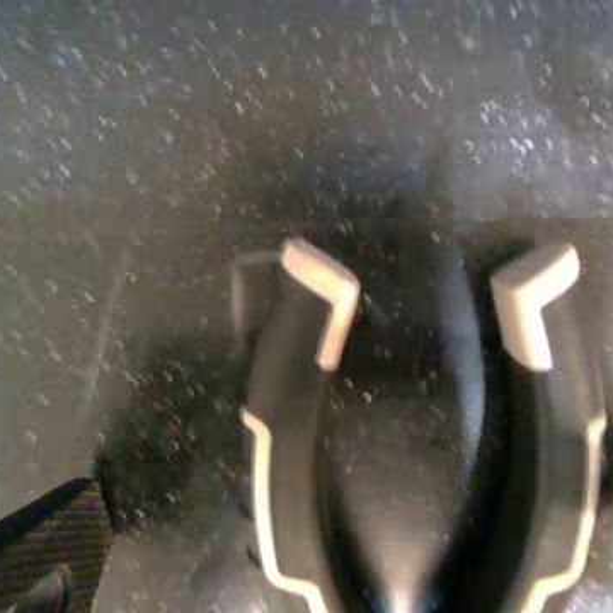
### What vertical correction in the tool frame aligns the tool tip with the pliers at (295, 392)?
Around 0.028 metres up, I think.

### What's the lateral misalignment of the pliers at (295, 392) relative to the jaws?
Looks like 0.009 metres left.

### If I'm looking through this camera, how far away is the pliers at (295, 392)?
Around 0.080 metres.

